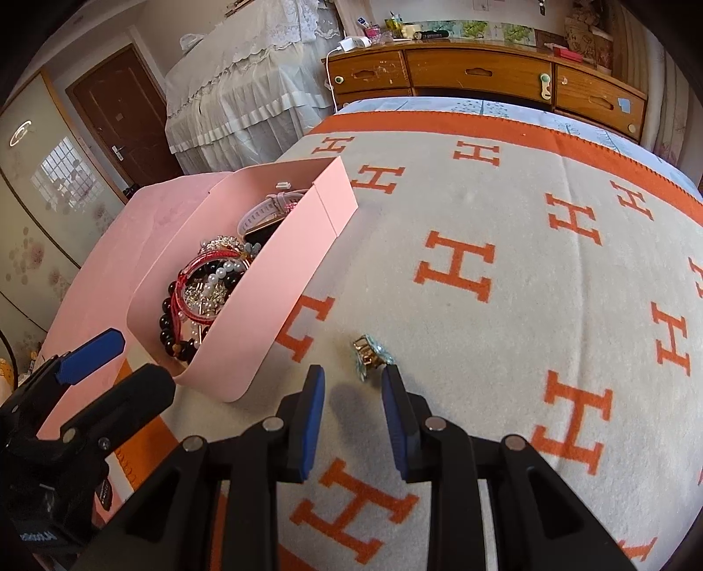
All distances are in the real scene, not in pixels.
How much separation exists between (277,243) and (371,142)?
0.209m

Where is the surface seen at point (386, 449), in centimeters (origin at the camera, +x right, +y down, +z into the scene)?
(1.6, 6.8, 11.1)

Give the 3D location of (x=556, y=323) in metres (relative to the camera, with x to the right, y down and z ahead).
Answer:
(0.110, 0.011, 0.115)

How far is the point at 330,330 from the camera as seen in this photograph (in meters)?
0.154

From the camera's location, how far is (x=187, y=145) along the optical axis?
1.403 metres

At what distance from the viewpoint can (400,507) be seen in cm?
9.4

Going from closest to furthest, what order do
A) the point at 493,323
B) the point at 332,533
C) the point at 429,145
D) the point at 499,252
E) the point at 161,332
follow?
1. the point at 332,533
2. the point at 493,323
3. the point at 499,252
4. the point at 161,332
5. the point at 429,145

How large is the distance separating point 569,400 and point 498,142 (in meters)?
0.253

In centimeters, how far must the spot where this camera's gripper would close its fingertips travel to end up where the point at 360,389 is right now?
0.8

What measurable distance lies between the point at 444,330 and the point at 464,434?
0.227ft

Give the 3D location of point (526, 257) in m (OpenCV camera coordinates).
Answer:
(0.109, -0.029, 0.141)

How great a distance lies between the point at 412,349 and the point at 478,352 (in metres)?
0.034

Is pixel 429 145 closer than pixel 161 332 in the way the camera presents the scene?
No

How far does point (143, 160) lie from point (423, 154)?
3193mm

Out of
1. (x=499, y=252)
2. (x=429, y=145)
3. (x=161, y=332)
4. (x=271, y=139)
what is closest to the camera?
(x=499, y=252)

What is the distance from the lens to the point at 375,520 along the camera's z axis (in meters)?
0.093

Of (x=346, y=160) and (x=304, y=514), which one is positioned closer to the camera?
(x=304, y=514)

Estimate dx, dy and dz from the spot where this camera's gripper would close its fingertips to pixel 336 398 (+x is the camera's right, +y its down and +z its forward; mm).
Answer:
(-9, 12, 2)

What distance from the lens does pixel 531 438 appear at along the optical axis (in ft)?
0.300

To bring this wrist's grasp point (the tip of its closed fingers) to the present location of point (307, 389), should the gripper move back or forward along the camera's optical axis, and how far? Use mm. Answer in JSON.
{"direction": "back", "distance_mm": 30}

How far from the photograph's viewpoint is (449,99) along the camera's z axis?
0.317m

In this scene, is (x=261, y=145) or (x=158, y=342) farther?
(x=261, y=145)

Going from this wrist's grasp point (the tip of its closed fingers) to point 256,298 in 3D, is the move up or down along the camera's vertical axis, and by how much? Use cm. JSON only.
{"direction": "up", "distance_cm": 3.9}

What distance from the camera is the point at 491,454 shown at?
65 mm

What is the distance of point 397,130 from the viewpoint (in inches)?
10.84

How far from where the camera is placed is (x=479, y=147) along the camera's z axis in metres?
0.216

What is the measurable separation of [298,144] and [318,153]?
64 mm
